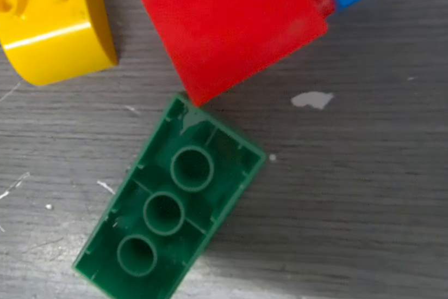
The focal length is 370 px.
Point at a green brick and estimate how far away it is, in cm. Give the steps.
Location: (198, 162)
Opposite edges: (108, 294), (223, 123)
Size in pixels = sqrt((223 - 108)^2 + (294 - 123)^2) = 206 px
True size ≈ 6.1 cm
Distance from the camera = focal length * true size / size in pixels = 370 * 6.1 / 206 = 11.0 cm
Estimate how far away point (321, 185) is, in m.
0.125
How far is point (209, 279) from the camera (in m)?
0.136
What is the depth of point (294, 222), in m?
0.128
